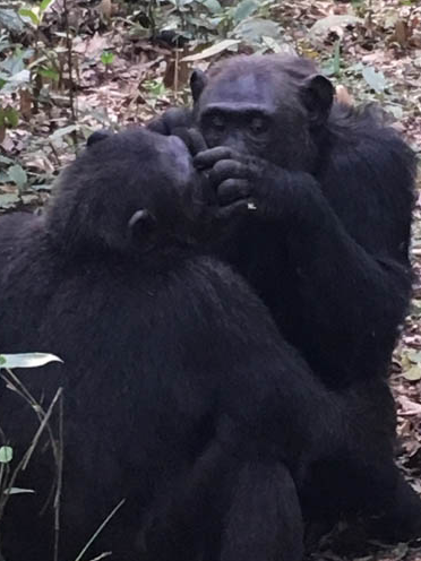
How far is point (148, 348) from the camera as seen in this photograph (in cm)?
410

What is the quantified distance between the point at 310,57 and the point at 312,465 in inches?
191

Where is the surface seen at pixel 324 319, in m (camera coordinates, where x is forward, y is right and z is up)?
(4.71, 0.43, -0.15)

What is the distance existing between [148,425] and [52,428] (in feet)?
1.02

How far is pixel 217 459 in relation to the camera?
4166 millimetres

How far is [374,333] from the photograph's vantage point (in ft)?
15.5

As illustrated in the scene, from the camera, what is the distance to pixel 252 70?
4888mm

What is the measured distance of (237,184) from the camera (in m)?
4.31

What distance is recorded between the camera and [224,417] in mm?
4199

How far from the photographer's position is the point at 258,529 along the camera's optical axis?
410 centimetres

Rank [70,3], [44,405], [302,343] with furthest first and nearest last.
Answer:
1. [70,3]
2. [302,343]
3. [44,405]

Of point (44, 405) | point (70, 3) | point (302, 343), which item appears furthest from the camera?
point (70, 3)

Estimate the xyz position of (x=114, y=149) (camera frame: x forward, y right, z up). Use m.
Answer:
(4.26, -0.32, 0.44)

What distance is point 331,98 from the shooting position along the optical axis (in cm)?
490

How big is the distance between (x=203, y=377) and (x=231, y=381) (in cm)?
10

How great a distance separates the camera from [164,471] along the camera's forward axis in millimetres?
4157

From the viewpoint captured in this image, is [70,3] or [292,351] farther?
[70,3]

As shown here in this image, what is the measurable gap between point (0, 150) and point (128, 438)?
3.67 metres

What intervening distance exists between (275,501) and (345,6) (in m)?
6.74

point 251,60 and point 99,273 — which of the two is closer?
point 99,273

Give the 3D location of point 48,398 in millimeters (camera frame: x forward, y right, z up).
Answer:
(4048, -524, -382)

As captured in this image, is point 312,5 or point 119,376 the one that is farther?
point 312,5

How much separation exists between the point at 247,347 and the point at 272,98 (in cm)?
107
